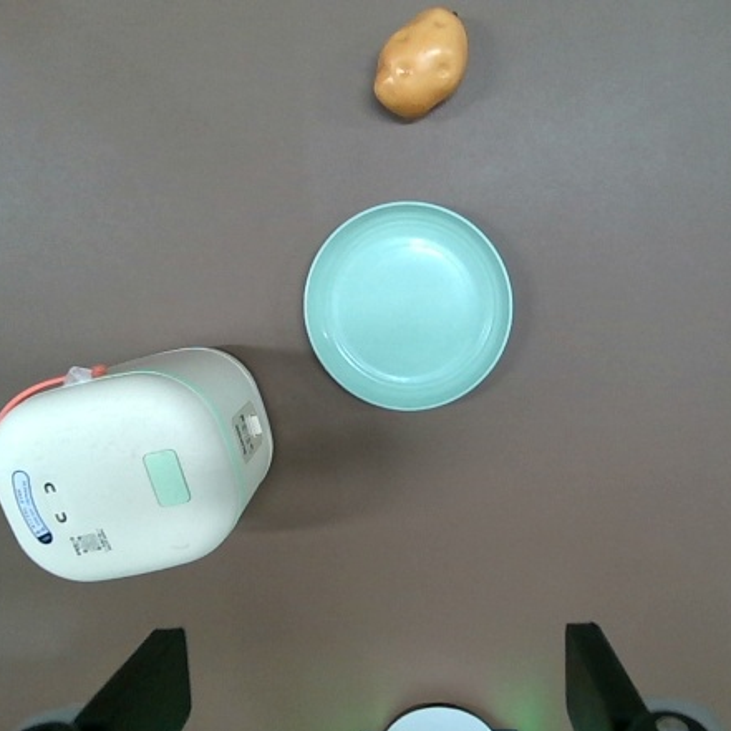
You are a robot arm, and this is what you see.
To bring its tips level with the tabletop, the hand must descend 19.5 in.
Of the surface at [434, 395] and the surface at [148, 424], the surface at [434, 395] is lower.
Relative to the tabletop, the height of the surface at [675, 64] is 0.0 in.
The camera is 24.8 in above the tabletop.
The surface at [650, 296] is 0.0 in above the tabletop.
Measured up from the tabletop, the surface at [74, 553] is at 7.2 in.
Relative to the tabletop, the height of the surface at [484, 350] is 0.7 in.
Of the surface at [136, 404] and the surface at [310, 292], the surface at [310, 292] is lower.
